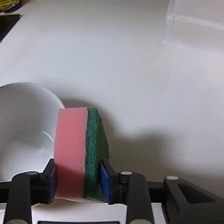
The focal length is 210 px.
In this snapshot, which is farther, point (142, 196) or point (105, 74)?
point (105, 74)

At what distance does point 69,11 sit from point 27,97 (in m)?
0.298

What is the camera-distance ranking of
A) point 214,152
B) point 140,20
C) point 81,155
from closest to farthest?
point 81,155
point 214,152
point 140,20

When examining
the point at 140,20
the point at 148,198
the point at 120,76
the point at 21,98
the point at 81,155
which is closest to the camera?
the point at 148,198

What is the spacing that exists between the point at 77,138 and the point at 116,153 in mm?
137

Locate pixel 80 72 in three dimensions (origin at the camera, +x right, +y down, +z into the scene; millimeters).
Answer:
(-49, -63, 331)

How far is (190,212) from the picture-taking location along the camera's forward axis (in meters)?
0.063

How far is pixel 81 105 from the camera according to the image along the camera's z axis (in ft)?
0.990

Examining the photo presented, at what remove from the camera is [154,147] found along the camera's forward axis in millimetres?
263

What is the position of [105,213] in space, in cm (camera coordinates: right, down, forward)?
(-0.5, 11.5, 22.2)

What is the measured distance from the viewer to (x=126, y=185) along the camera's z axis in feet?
0.312

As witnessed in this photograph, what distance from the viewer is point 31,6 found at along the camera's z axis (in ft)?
1.516

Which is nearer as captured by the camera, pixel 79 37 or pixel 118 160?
pixel 118 160

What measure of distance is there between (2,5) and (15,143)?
424 millimetres

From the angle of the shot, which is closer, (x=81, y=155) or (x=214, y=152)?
(x=81, y=155)

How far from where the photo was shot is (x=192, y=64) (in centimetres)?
32.1

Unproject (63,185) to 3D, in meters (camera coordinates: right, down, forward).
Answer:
(-0.029, 0.045, 0.122)

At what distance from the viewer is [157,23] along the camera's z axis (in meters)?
0.377

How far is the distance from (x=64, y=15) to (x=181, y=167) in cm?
37.3

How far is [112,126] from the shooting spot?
0.924ft

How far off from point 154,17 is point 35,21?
25.5 centimetres

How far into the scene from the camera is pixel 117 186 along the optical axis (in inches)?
3.88

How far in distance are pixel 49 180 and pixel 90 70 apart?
0.836ft
